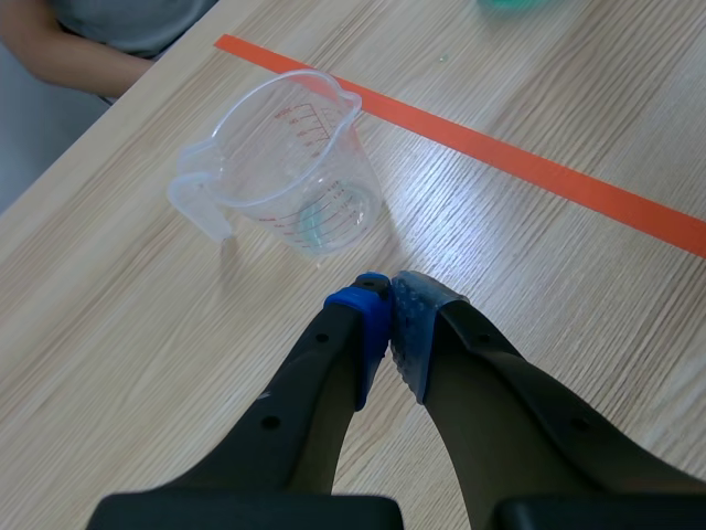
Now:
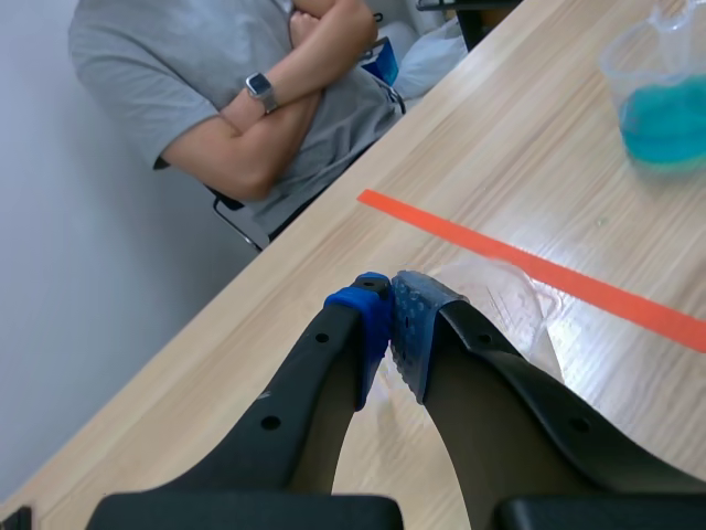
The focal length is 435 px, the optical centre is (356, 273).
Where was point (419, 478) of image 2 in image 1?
[254, 300]
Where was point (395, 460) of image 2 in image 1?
[234, 288]
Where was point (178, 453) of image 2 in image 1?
[21, 311]
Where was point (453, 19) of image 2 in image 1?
out of view
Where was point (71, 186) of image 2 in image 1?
out of view
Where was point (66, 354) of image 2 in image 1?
out of view
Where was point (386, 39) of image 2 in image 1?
out of view
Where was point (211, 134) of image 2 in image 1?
out of view
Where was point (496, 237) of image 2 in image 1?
[346, 78]
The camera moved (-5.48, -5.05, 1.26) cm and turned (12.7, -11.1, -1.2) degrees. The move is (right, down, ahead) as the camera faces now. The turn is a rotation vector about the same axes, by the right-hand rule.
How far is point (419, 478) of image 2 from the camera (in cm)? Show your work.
Same point in image 1: (254, 300)
Lens distortion: small
Without the rotation = (254, 300) rotated by (-12.7, 11.1, 1.2) degrees = (337, 397)
Disparity in x = 337 - 419 = -82 px
Pixels from centre = 337 - 356 = -19 px
Depth = (focal length · move right - pixels from centre · move ahead) / disparity = (435 · (-5.48) - (-19) · 1.26) / (-82) = (-2383.8 - (-23.94)) / (-82) = -2359.86 / (-82) = 28.8 cm
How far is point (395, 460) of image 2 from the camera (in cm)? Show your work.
Same point in image 1: (234, 288)
Lens distortion: small
Without the rotation = (234, 288) rotated by (-12.7, 11.1, 1.2) degrees = (318, 383)
Disparity in x = 318 - 395 = -77 px
Pixels from centre = 318 - 356 = -38 px
Depth = (focal length · move right - pixels from centre · move ahead) / disparity = (435 · (-5.48) - (-38) · 1.26) / (-77) = (-2383.8 - (-47.88)) / (-77) = -2335.92 / (-77) = 30.3 cm
